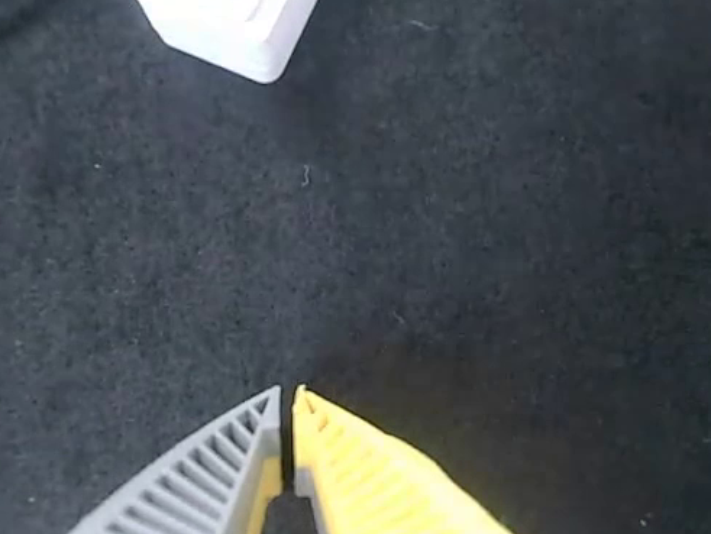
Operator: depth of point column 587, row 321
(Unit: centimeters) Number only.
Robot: 13.4
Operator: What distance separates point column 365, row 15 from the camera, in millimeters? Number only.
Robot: 141
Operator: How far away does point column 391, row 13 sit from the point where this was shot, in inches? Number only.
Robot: 5.6
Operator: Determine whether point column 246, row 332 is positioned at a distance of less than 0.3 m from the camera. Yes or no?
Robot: Yes
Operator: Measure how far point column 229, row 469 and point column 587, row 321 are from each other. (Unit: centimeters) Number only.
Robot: 7.7
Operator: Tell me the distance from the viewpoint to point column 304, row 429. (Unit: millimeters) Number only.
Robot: 114
